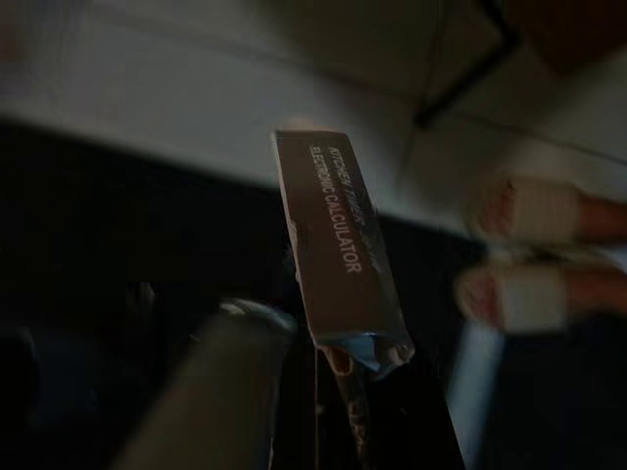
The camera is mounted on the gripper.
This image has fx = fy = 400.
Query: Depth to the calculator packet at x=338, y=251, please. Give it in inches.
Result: The calculator packet at x=338, y=251 sits about 3.2in away.
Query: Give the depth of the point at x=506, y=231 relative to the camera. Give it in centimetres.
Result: That's 57.4cm.
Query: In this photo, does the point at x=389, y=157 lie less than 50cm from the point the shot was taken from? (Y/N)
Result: N
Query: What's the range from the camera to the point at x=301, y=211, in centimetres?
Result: Looks like 8.9cm.
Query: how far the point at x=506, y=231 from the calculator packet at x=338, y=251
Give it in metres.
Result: They're about 0.565m apart.
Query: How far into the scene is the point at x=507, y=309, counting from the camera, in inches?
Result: I'd estimate 22.0in.
